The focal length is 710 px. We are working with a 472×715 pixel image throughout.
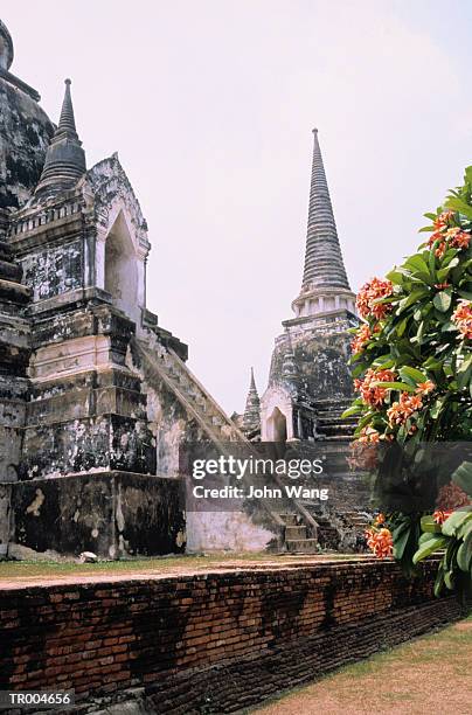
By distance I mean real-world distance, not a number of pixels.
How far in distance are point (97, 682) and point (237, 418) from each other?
21694 mm

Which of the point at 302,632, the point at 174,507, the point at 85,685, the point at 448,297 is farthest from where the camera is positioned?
the point at 174,507

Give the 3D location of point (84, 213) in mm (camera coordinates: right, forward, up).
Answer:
(-2453, 11500, 2339)

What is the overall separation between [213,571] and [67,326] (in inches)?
270

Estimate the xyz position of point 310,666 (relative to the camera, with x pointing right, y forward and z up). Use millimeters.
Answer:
(579, 5539, -2413)

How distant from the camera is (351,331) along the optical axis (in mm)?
3648

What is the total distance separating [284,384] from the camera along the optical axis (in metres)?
20.1

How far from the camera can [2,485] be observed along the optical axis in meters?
9.91

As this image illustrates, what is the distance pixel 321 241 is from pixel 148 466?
18423mm

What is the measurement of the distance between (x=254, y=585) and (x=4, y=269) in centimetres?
855

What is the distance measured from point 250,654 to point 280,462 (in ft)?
38.8

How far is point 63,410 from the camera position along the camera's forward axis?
10.3m

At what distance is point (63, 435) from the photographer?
1000 centimetres

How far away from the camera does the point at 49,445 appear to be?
10117mm

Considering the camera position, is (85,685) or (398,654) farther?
(398,654)

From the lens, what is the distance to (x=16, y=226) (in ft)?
40.6

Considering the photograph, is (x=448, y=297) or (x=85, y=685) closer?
(x=448, y=297)

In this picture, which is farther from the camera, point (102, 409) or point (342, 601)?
point (102, 409)

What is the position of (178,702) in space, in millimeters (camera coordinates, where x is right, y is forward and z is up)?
(-335, 4113, -2002)

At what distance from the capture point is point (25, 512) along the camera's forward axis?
964cm

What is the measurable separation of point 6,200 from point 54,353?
4.28 m

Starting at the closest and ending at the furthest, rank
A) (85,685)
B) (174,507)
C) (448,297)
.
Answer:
1. (448,297)
2. (85,685)
3. (174,507)

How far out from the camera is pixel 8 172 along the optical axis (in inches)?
551
